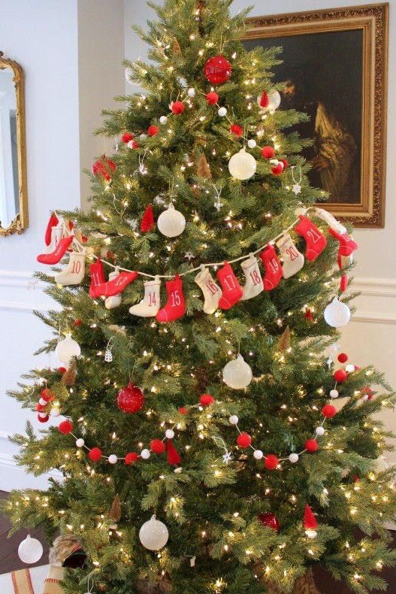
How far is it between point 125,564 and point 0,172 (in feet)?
6.27

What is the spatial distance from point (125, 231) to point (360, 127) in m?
1.39

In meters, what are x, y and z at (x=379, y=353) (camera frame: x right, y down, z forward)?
(0.82, 0.25, 2.77)

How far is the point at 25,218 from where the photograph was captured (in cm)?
284

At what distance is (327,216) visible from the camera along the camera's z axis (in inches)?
70.6

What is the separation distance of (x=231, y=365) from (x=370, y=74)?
5.22 feet

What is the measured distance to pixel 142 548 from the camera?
1.90 meters

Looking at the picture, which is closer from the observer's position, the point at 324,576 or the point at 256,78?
the point at 256,78

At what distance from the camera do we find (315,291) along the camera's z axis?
1.84 m

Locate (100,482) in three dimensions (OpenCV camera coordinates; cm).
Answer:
(-32, 60, 195)

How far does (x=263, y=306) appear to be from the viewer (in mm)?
1862

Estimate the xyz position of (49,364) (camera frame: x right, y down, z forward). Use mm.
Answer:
(-716, 324, 2886)

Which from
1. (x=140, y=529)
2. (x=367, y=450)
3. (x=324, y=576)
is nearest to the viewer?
(x=140, y=529)

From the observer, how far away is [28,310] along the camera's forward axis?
2.92 m

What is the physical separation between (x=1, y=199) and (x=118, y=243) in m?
1.35

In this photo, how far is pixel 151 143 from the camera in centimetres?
174

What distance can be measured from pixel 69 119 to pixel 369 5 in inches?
54.7

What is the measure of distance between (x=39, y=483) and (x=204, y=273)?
5.95 feet

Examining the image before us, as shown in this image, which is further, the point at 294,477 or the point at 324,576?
the point at 324,576

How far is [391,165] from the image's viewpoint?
2.64 m

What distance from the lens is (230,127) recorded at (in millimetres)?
1762

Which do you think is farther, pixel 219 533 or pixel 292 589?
pixel 292 589

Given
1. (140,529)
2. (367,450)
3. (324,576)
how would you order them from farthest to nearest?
1. (324,576)
2. (367,450)
3. (140,529)
